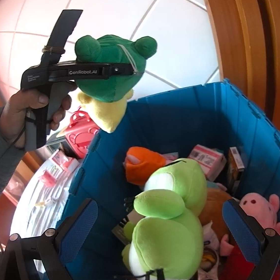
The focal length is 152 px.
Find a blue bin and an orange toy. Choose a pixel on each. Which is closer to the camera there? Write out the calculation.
Blue bin: at (188, 110), depth ≈ 51.0 cm
Orange toy: at (143, 165), depth ≈ 41.3 cm
Compare the depths: 41.3 < 51.0
Closer to the camera: orange toy
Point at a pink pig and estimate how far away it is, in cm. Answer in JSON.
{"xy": [259, 208], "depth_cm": 17.5}
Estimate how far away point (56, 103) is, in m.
0.170
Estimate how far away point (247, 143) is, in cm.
33.7
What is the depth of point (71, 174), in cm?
79.0
